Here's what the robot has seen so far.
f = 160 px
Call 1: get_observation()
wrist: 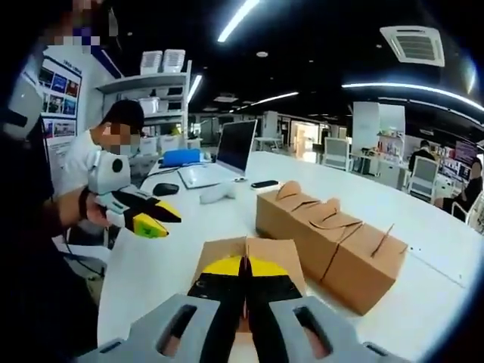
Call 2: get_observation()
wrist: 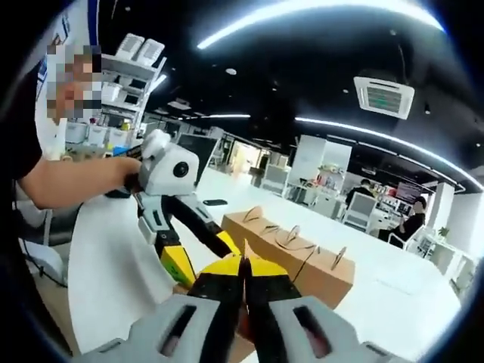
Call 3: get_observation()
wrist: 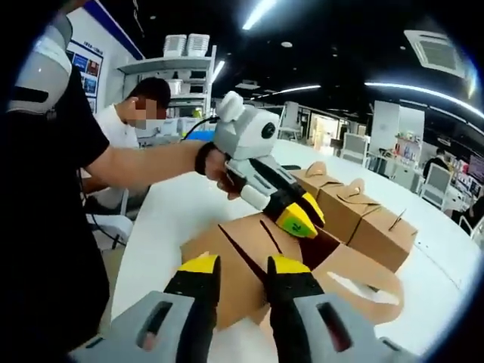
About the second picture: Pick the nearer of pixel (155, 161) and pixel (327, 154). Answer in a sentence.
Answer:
Of pixel (155, 161) and pixel (327, 154), the lower depth value goes to pixel (155, 161).
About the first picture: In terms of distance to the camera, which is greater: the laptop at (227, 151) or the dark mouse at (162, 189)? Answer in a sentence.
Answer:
Between the dark mouse at (162, 189) and the laptop at (227, 151), the one that lies farther from the camera is the laptop.
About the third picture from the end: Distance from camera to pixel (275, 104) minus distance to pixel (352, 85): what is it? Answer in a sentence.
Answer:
Pixel (275, 104) is farther from the camera than pixel (352, 85) by 247.4 centimeters.
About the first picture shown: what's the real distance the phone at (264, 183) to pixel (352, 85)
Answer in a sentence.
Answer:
Between the phone at (264, 183) and pixel (352, 85), the distance is 412.3 centimeters.
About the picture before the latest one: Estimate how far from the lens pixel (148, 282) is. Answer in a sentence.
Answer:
Along the camera's viewing axis, pixel (148, 282) is 17.4 centimeters out.
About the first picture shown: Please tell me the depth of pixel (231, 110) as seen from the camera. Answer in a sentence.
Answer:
The range from the camera to pixel (231, 110) is 529.7 centimeters.
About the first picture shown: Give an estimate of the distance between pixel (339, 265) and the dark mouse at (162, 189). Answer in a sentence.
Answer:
The straight-line distance between pixel (339, 265) and the dark mouse at (162, 189) is 54.1 centimeters.
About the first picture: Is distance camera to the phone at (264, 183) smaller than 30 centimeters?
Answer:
no
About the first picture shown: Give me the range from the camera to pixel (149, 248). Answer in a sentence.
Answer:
Along the camera's viewing axis, pixel (149, 248) is 25.3 centimeters out.
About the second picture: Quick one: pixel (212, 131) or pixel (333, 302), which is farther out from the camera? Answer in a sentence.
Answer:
Comparing pixel (212, 131) and pixel (333, 302), the more distant object is pixel (212, 131).
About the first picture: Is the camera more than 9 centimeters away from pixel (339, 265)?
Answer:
yes
